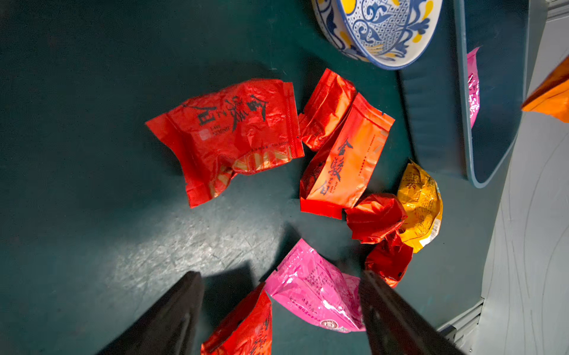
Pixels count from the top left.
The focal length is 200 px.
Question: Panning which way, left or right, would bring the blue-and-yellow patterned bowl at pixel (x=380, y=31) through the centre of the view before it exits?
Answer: right

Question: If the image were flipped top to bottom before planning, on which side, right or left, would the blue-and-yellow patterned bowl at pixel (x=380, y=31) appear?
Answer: right

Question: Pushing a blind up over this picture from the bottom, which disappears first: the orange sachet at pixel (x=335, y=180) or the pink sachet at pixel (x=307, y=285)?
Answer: the pink sachet

